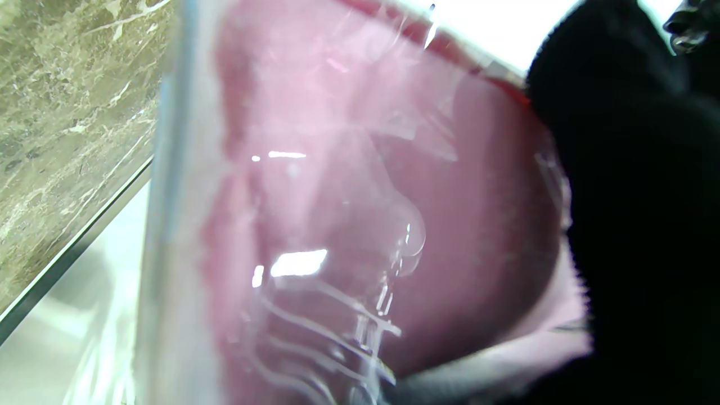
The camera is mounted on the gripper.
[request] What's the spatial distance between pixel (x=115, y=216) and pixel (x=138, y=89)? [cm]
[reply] 29.6 centimeters.
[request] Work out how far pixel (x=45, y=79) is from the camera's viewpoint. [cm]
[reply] 20.8 centimeters.
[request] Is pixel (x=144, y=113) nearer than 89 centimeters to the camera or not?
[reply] Yep.
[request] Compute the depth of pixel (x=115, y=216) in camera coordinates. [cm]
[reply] 51.8 centimeters.
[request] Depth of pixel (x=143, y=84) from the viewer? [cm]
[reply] 32.6 centimeters.
